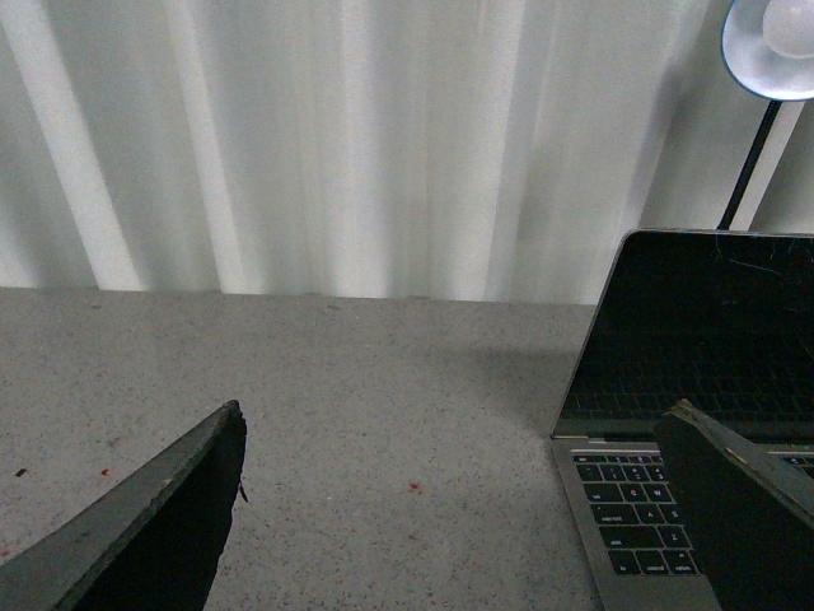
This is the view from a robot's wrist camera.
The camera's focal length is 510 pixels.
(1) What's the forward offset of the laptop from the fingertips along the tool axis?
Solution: 0.215 m
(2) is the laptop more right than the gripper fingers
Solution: yes
